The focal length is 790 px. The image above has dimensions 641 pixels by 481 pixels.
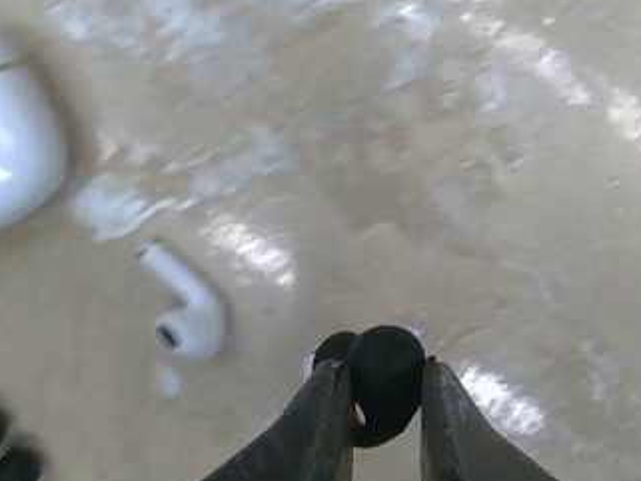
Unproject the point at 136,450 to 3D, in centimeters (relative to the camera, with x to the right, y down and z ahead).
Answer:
(-4.9, 5.6, 21.2)

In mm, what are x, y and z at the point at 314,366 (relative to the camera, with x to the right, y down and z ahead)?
(-1, 32, 197)

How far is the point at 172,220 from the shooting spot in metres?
0.198

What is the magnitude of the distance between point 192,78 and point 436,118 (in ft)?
0.191

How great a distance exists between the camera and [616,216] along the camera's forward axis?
189 millimetres

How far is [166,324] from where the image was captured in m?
0.187

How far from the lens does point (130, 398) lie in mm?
209

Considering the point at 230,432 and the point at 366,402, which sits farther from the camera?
the point at 230,432

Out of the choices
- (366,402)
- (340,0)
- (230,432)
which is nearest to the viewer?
(366,402)

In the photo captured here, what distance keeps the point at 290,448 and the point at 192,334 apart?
9.4 cm

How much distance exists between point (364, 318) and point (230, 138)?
5.5 centimetres

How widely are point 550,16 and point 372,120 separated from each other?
4.8 centimetres

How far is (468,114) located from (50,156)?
0.095 metres

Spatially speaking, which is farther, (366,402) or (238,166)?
(238,166)

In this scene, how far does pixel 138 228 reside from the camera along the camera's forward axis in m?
0.199

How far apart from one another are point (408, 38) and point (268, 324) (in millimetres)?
78

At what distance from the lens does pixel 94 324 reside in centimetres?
20.5

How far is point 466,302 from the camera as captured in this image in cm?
19.7

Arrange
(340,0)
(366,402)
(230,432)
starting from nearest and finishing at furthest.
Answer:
(366,402) < (340,0) < (230,432)

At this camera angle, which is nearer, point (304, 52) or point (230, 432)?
point (304, 52)

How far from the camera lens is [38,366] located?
209 millimetres

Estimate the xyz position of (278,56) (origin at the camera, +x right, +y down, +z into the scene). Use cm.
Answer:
(-0.9, -4.3, 18.7)

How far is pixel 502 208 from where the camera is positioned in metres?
0.191
